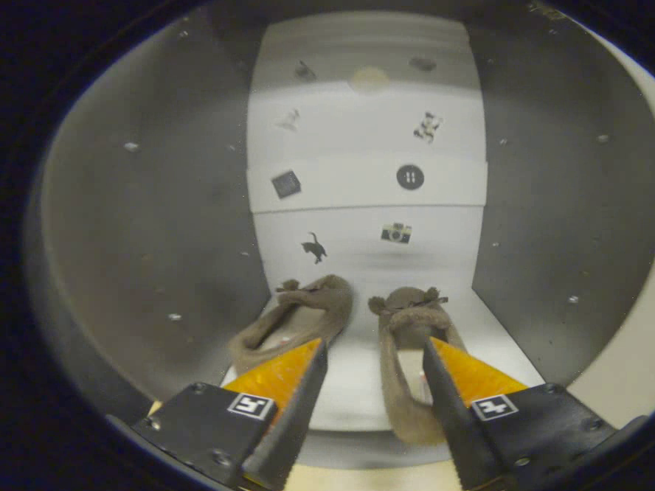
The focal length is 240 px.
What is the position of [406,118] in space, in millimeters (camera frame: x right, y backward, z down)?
(98, -269, -203)

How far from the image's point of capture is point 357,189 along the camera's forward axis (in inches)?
12.30

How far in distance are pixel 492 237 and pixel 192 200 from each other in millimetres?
377

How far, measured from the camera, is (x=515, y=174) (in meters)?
0.213

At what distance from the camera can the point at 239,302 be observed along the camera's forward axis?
10.80 inches

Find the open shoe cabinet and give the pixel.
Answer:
(137, 225)

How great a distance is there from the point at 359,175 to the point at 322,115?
114mm

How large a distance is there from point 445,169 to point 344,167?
0.141 meters

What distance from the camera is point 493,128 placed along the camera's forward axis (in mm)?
236

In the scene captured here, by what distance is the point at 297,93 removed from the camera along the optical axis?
0.273 m

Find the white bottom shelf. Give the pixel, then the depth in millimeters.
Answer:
(351,380), 189 millimeters

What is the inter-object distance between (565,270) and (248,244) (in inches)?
14.75

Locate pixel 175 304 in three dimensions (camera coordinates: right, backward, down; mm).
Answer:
(-131, -163, 54)

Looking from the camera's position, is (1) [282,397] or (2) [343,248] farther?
(2) [343,248]

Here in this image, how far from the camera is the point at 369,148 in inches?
11.48

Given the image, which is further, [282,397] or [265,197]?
[265,197]

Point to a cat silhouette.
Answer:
(314, 247)

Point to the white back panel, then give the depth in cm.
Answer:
(366,174), 30.4 cm

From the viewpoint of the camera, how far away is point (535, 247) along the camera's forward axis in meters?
0.185

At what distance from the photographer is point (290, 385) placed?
96mm
